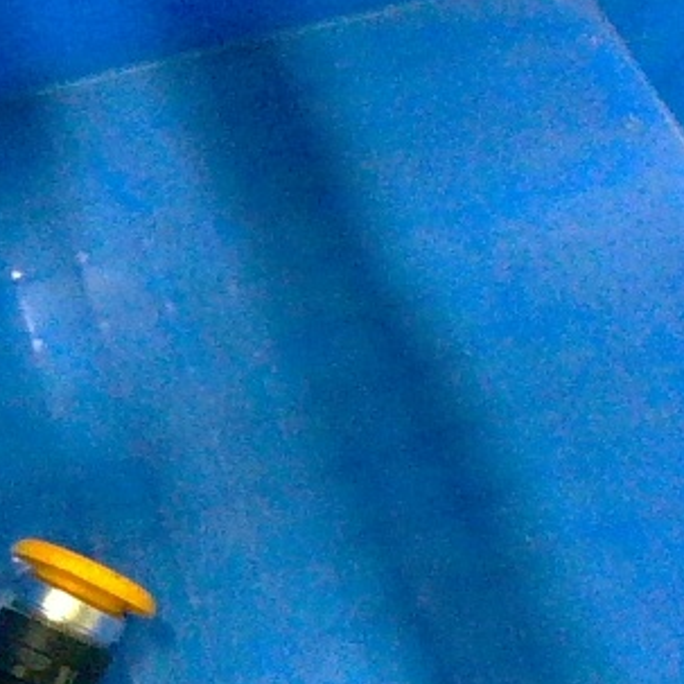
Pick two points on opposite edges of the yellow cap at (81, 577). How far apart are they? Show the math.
True span ~ 3.7 cm
Edge pixels: (14, 544), (152, 613)
Span in the image = sqrt((152 - 14)**2 + (613 - 544)**2) = 154 px
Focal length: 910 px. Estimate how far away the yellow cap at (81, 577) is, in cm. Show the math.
Depth = focal length * true span / span in the image = 910 * 3.7 / 154 = 21.9 cm
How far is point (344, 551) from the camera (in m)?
0.260
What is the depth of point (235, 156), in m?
0.311
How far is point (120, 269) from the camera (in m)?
0.294
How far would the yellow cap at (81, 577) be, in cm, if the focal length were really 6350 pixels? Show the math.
Depth = focal length * true span / span in the image = 6350 * 3.7 / 154 = 152.6 cm
